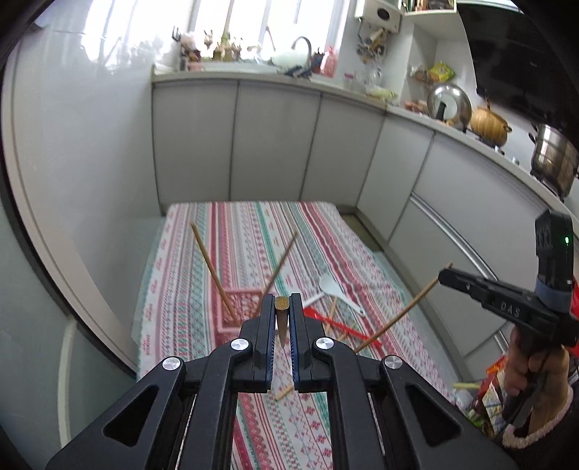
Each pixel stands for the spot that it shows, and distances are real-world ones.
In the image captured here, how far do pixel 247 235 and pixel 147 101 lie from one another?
0.778m

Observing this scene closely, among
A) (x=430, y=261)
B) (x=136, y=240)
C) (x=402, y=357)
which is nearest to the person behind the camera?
(x=402, y=357)

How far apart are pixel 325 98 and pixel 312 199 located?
24.00 inches

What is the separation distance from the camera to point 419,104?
1.159m

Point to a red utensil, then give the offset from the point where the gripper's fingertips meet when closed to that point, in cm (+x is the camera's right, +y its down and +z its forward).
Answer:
(337, 325), offset (11.3, 13.3, 30.0)

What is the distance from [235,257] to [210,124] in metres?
0.723

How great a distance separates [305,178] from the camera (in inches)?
47.69

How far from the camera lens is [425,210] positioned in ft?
2.835

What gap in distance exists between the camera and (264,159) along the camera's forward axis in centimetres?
108.5

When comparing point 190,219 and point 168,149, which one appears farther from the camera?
point 168,149

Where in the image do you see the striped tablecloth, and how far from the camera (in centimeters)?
(253, 231), 64.9 centimeters

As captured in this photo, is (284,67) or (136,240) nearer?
(136,240)

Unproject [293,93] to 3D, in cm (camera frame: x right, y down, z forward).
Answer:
(5.2, -71.9, 88.2)

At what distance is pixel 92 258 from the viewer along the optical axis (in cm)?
42.6

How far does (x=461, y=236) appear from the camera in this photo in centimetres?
67.5

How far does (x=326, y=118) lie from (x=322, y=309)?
963 mm

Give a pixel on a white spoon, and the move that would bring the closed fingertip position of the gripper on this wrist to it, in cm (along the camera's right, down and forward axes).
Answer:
(334,287), offset (12.5, 7.0, 38.5)

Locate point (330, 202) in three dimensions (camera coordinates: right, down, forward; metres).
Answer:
(0.304, -0.266, 1.367)

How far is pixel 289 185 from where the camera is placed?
1220mm

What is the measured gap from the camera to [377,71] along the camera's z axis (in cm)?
116.7

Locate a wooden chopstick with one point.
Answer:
[280,317]

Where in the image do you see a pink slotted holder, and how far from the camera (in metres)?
(236, 310), 0.365 metres
